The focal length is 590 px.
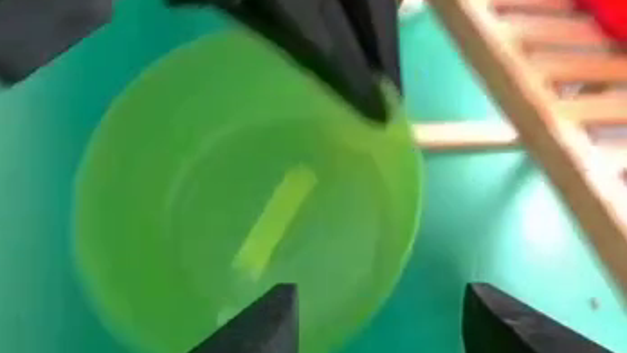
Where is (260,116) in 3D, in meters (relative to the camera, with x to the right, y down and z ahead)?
(-0.019, -0.021, 0.212)

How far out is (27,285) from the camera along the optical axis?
12.33 inches

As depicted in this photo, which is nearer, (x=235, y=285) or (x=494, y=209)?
(x=235, y=285)

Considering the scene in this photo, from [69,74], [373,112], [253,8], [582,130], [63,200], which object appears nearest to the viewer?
[253,8]

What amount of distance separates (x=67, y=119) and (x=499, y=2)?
282 mm

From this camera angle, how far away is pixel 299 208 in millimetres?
211

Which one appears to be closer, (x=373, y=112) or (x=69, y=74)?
(x=373, y=112)

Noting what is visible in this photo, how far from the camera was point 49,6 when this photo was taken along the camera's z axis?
131 millimetres

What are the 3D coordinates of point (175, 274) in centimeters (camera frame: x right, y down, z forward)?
(-4.9, 3.5, 20.7)

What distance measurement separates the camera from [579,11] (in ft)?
1.003

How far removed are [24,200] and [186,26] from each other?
21.9 centimetres

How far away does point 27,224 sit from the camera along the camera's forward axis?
0.338 m

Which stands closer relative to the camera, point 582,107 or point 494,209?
point 582,107

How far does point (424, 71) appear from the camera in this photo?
1.840ft

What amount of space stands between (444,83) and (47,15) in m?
0.465

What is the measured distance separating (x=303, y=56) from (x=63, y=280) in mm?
215

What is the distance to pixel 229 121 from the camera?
21.2cm

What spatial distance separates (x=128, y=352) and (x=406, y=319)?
16.6 centimetres

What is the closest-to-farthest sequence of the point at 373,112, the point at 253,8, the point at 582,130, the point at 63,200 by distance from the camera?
the point at 253,8, the point at 373,112, the point at 582,130, the point at 63,200

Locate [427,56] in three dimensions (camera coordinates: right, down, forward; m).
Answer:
(0.113, -0.117, 0.579)

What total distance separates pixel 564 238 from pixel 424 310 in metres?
0.157

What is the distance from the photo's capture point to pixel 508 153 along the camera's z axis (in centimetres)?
50.7

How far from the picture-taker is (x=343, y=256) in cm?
19.9
